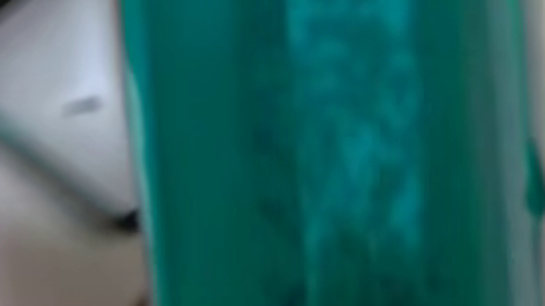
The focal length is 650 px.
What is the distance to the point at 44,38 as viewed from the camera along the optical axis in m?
0.187

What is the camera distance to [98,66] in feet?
0.635

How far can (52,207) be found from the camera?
173mm

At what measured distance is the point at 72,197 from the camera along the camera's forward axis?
6.96 inches

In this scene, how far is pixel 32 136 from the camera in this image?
178mm

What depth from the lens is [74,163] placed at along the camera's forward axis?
0.593ft

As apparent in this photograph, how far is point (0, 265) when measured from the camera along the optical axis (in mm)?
177

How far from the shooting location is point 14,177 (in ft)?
0.559

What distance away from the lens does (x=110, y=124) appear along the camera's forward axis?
190 mm
